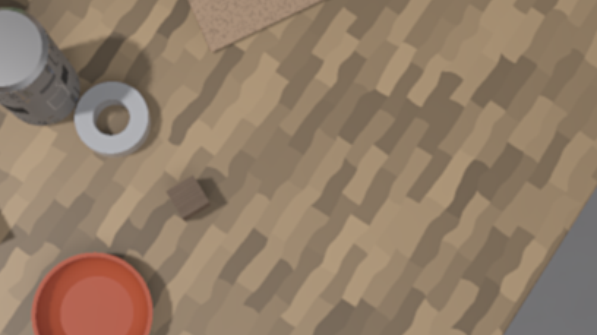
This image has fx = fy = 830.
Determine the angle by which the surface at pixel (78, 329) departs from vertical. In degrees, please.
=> around 90°
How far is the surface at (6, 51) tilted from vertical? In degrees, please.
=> around 90°
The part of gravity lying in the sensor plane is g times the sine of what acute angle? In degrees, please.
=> around 10°
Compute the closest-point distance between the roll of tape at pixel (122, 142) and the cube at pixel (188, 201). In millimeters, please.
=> around 49 millimeters
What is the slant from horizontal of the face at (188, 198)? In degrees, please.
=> around 0°
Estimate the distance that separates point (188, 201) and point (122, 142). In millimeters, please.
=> around 77 millimeters
